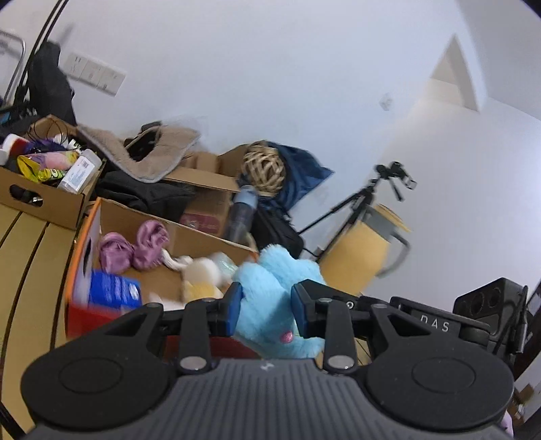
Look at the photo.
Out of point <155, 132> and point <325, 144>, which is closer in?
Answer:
point <155, 132>
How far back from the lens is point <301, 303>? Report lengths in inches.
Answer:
4.4
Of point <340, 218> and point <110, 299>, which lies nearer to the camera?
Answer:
point <110, 299>
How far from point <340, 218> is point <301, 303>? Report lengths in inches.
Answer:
55.2
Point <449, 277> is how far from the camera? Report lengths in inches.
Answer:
63.6
